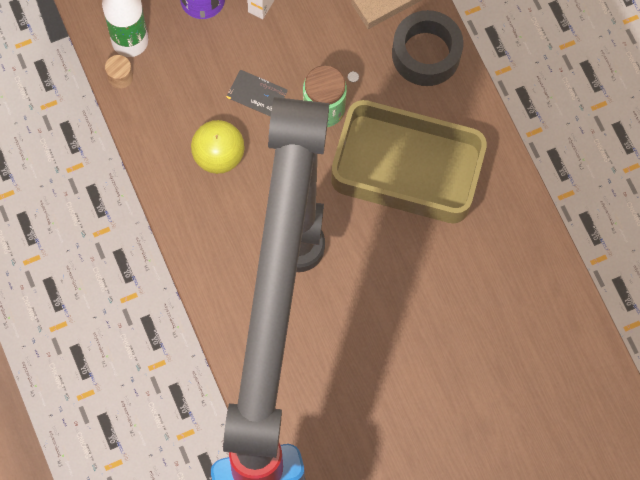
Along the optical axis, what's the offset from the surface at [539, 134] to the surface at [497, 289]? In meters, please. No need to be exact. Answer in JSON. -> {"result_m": -0.9}
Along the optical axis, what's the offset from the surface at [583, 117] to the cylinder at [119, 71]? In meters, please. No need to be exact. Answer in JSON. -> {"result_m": -0.8}
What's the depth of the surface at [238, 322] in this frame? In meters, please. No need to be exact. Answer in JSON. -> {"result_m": 2.5}
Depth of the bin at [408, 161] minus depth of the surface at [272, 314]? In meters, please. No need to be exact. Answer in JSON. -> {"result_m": 0.6}
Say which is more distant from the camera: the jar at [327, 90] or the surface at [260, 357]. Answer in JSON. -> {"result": "jar at [327, 90]"}
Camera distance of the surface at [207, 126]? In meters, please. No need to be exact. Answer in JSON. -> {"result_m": 2.5}
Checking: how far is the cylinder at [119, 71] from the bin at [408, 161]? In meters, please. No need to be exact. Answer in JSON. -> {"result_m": 0.5}
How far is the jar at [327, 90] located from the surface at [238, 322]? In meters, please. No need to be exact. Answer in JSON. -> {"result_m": 0.4}
